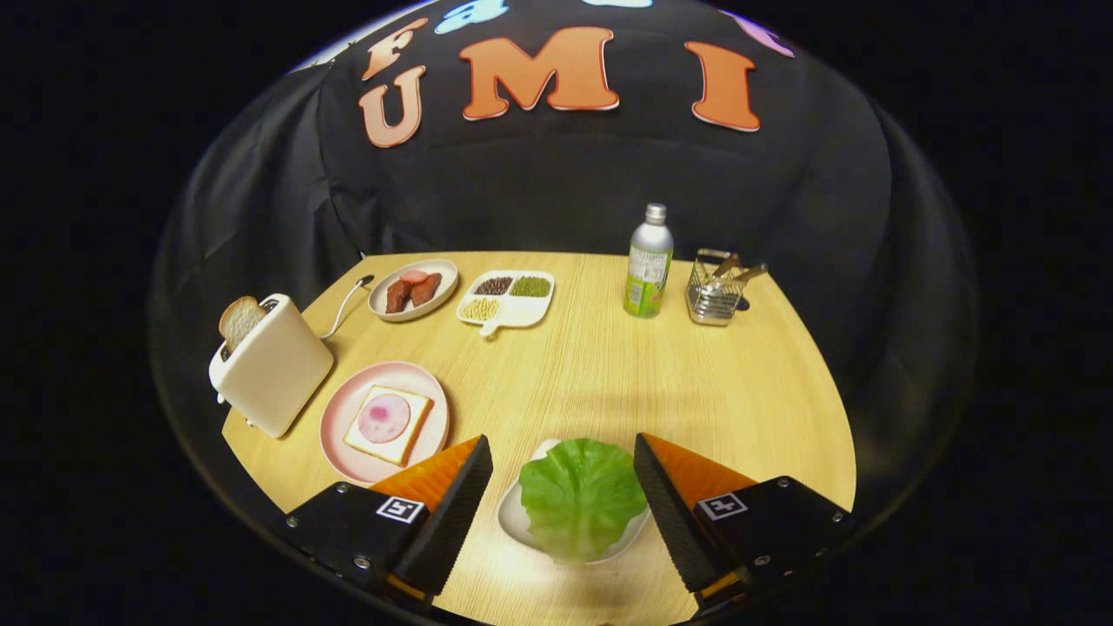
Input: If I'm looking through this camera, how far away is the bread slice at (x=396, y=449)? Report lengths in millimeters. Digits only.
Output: 250
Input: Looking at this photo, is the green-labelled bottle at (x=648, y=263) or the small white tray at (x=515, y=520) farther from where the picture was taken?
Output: green-labelled bottle
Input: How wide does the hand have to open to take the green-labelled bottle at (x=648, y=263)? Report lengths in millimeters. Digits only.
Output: 59
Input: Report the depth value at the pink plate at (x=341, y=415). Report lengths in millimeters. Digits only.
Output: 288
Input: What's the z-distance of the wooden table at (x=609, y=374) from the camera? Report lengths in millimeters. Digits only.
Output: 362
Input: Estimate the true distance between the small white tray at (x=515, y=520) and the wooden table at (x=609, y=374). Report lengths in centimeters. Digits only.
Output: 23.4
